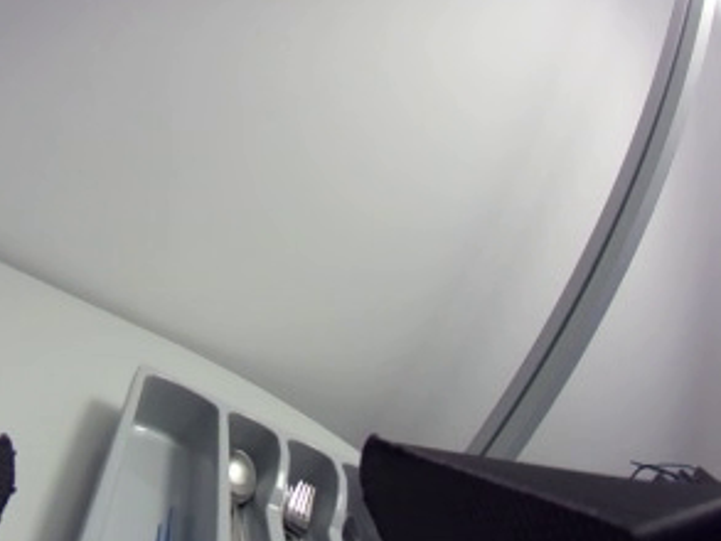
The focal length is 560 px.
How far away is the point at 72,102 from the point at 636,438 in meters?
1.33

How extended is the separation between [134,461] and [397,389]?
0.58 metres

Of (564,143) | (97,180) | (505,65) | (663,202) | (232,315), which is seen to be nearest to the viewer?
(97,180)

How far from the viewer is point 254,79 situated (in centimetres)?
74.8

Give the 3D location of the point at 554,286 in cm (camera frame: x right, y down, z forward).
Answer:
(37.1, 2.4, 101.6)

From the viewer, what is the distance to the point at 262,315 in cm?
83.5

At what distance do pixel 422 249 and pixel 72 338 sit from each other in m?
0.55

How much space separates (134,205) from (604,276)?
0.66 meters

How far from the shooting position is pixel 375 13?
0.79 metres

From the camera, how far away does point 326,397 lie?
0.91 metres

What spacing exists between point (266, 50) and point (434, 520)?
2.502ft

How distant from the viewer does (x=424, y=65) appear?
32.74 inches

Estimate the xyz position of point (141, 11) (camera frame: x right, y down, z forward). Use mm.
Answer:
(-276, -365, 669)

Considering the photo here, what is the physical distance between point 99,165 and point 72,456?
457 mm

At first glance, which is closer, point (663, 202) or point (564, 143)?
point (564, 143)

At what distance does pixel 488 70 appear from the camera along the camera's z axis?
0.87 m

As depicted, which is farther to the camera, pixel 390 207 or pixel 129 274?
pixel 390 207

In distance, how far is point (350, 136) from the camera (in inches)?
32.17

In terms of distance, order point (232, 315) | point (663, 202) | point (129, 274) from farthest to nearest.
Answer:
point (663, 202) > point (232, 315) > point (129, 274)

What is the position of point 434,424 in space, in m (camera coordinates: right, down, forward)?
(0.143, 0.272, 0.991)

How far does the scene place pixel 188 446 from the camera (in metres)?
0.49

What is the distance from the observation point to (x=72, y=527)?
0.998 ft
